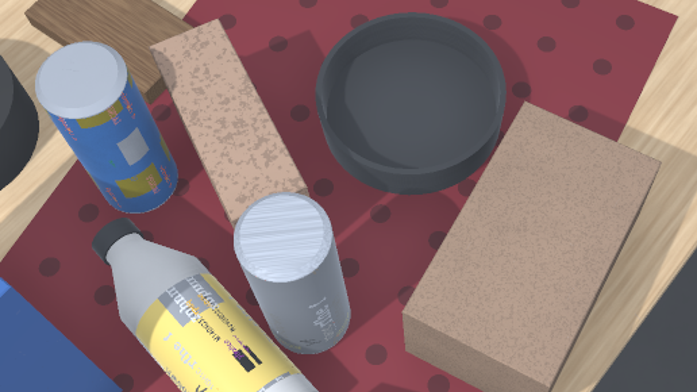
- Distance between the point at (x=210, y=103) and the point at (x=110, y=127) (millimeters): 62
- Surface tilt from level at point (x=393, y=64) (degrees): 0
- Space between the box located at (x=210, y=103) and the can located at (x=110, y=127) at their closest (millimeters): 17
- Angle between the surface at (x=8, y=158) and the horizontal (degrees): 90
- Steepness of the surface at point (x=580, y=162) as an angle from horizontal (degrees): 0
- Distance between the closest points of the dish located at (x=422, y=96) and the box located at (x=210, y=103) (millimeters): 35
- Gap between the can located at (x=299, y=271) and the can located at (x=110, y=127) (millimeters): 106
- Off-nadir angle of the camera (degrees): 27
